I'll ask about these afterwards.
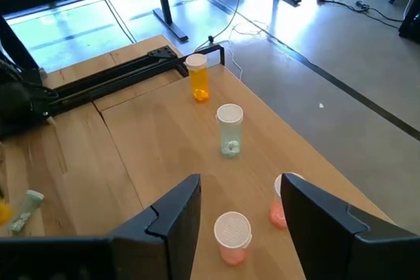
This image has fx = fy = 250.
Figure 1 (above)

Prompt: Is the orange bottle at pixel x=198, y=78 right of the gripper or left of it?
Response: left

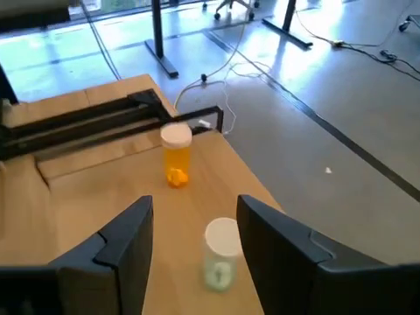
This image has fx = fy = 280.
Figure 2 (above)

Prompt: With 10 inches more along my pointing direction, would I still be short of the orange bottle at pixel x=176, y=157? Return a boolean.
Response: false

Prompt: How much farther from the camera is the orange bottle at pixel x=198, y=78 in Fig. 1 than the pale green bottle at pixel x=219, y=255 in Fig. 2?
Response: 6.0 inches

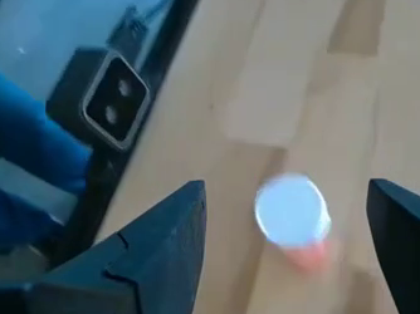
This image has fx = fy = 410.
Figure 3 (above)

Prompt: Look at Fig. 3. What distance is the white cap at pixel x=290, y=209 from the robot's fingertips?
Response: 1.8 inches

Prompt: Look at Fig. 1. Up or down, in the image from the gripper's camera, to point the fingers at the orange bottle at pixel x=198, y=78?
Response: up

